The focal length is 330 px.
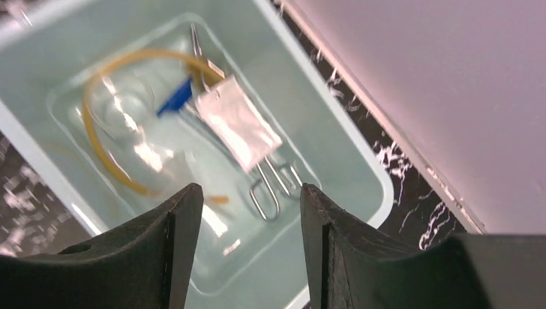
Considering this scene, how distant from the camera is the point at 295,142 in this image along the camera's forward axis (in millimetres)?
374

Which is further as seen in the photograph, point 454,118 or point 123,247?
point 454,118

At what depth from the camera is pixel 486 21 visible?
30.8 centimetres

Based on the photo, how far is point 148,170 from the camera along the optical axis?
359 millimetres

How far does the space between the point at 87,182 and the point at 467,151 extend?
0.455 m

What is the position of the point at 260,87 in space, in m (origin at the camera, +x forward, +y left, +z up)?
(0.353, 0.014, 0.073)

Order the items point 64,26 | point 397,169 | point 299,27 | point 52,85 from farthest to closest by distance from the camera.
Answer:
point 397,169, point 299,27, point 52,85, point 64,26

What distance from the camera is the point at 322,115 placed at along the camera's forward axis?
29.8 centimetres

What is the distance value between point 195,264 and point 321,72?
0.295 meters

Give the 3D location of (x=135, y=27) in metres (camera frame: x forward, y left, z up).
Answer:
(0.296, 0.127, 0.118)

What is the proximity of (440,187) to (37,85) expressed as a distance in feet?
1.743

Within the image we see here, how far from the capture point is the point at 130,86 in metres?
0.355

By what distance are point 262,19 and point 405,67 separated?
22.5 centimetres

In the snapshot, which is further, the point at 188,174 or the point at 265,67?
the point at 188,174

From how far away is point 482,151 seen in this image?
1.399ft

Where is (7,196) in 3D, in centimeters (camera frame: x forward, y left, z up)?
(31.6, 26.5, -4.2)

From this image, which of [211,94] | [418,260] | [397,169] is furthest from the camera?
[397,169]

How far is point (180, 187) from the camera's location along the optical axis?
1.212 feet

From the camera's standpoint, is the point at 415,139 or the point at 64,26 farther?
the point at 415,139

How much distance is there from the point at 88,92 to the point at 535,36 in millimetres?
428

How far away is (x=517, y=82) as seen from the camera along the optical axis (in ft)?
1.079

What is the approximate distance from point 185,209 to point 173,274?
0.024m

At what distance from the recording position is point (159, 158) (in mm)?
364
